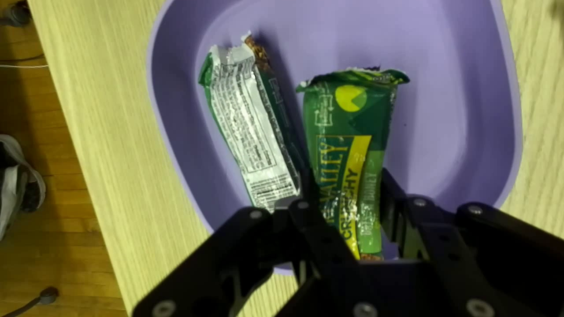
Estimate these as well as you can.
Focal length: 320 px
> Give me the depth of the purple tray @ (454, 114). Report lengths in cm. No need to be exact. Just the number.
18
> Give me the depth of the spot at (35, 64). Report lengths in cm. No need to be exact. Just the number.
107
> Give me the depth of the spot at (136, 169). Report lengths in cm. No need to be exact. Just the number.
24
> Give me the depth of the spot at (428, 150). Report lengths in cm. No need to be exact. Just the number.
19
